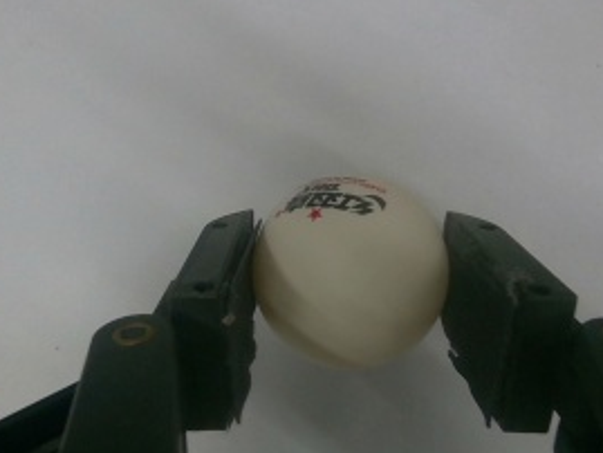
Query: Say which is nearer to the lens: pixel column 77, row 398 or pixel column 474, row 178.
Result: pixel column 77, row 398
Query: Say which is nearer to the lens: pixel column 43, row 207 or pixel column 97, row 359.
Result: pixel column 97, row 359
Query: Say which is nearer to the lens: pixel column 534, row 182 or pixel column 400, row 418.
Result: pixel column 400, row 418
Query: What distance separates pixel column 72, row 227 from the camera (metres)? Number only.
Result: 0.143
Query: Estimate the real-world distance between pixel column 474, row 178 and pixel column 43, row 207. Give it in metres. Number only.
Result: 0.133
